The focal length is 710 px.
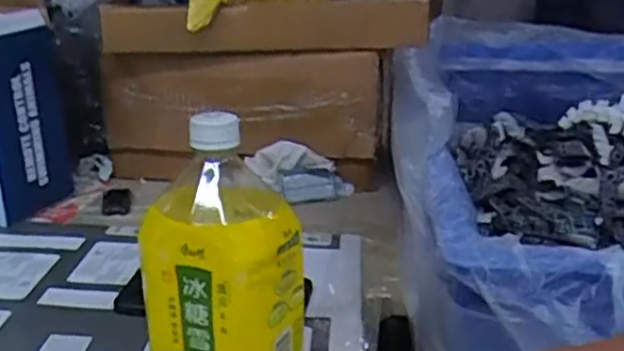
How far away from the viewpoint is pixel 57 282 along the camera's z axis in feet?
2.12

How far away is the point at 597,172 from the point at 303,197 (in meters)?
0.48

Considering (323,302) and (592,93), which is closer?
(323,302)

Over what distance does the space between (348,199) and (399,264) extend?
0.621 ft

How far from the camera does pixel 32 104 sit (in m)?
0.77

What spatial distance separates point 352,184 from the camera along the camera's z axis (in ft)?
2.88

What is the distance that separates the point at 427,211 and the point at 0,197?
0.46 metres

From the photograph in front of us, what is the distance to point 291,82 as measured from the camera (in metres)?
0.82

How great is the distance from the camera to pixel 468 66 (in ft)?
4.02

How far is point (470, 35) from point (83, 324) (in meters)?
0.82

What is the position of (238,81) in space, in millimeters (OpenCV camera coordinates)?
(-86, -109, 823)

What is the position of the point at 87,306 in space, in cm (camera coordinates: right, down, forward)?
(-19.7, 11.5, 61.0)

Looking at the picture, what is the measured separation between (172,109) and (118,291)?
28.7cm

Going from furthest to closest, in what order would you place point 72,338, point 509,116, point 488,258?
point 509,116, point 72,338, point 488,258

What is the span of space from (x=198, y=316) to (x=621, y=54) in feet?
3.29

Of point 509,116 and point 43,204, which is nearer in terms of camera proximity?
point 43,204

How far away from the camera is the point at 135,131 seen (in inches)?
34.79

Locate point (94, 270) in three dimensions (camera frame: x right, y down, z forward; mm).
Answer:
(-212, 93, 681)

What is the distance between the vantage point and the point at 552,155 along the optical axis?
1107 millimetres

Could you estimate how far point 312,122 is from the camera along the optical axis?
86.2 cm

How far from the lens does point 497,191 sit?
111.8 cm

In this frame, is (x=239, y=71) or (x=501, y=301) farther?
(x=239, y=71)

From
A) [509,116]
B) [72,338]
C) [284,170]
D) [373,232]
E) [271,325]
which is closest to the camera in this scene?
[271,325]
